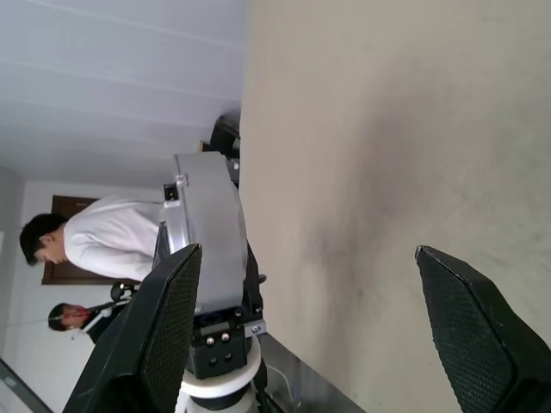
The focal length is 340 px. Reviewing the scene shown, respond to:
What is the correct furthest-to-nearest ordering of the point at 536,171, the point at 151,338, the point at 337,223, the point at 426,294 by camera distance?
the point at 337,223
the point at 536,171
the point at 426,294
the point at 151,338

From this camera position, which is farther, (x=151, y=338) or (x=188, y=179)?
(x=188, y=179)

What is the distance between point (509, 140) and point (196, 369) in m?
0.198

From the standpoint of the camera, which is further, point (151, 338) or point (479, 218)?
point (479, 218)

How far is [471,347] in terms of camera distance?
7.4 cm

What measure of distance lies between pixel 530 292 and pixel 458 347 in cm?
8.8

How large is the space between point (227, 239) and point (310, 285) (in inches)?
8.84

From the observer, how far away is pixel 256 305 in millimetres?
194

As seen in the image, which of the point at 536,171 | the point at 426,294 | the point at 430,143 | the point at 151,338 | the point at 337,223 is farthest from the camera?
the point at 337,223

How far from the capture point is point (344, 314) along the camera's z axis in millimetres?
286

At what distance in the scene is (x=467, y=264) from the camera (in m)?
0.085

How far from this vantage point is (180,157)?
0.525 feet

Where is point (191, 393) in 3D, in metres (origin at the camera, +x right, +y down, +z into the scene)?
(-0.047, 0.111, 0.198)

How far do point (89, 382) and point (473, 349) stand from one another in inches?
3.06

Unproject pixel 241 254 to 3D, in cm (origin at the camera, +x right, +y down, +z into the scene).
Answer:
(-1.4, 2.2, 15.5)

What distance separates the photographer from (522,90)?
0.481ft

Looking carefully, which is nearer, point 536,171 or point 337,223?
point 536,171

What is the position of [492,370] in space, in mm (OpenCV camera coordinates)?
(44, 33, 67)

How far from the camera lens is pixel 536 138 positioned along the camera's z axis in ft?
0.460

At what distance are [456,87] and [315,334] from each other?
0.256 m

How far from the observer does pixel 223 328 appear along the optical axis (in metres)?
0.184

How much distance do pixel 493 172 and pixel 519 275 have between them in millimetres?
48

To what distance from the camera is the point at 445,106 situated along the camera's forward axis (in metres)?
0.188
